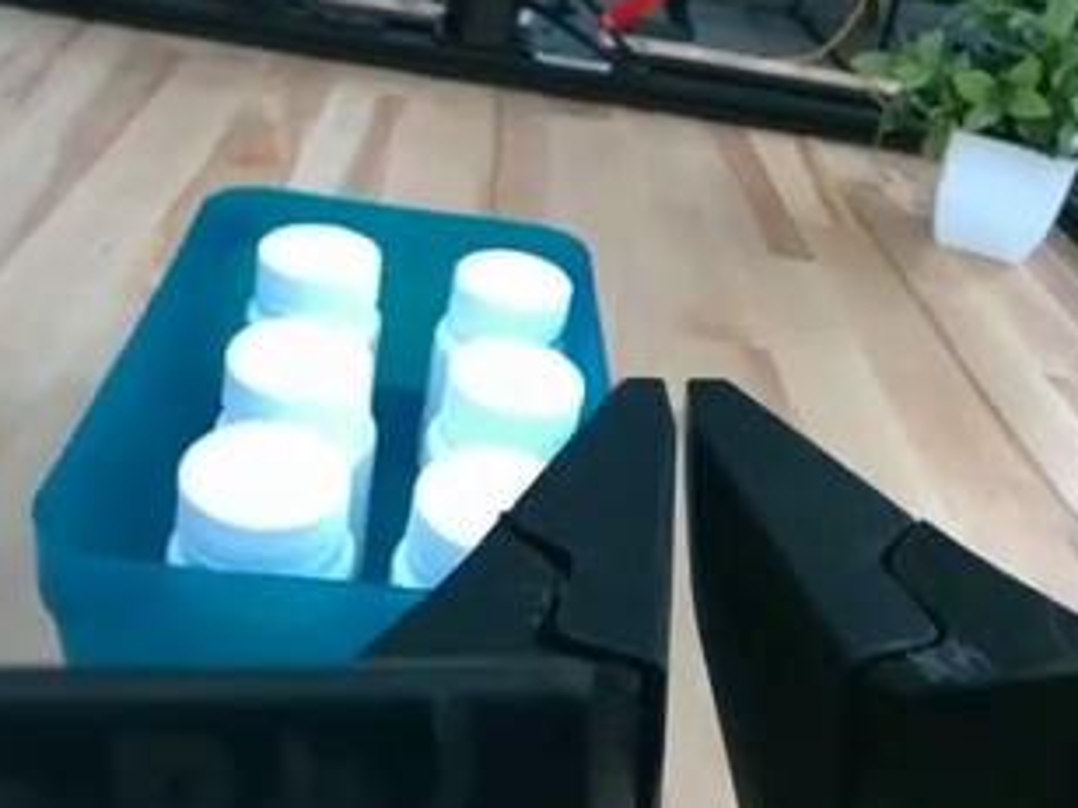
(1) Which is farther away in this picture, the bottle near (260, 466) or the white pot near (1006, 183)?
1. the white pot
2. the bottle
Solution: 1. the white pot
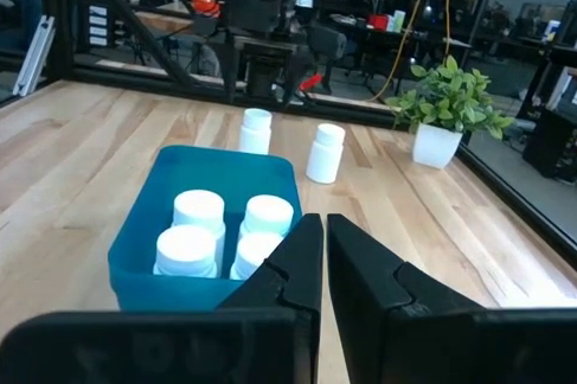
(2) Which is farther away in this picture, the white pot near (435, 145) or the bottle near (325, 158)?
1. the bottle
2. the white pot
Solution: 2. the white pot
